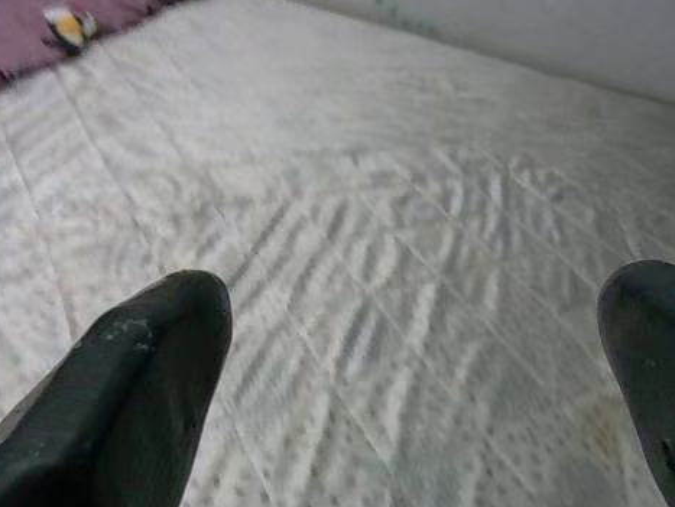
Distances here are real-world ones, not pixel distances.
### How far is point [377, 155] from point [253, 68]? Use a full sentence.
distance from point [377, 155] to point [253, 68] is roughly 12.3 in

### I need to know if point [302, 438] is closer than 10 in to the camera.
no

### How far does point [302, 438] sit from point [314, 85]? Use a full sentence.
distance from point [314, 85] to point [302, 438] is roughly 26.9 in

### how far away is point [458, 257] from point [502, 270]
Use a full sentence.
Between point [502, 270] and point [458, 257], the distance is 2.1 in.

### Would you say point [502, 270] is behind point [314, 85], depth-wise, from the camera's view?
no

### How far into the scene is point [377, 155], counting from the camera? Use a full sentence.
In camera coordinates, point [377, 155] has a depth of 33.8 in.

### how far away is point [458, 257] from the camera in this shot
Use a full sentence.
Seen from the camera, point [458, 257] lies at a depth of 27.4 in.

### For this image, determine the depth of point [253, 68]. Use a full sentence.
The range from the camera to point [253, 68] is 40.3 in.

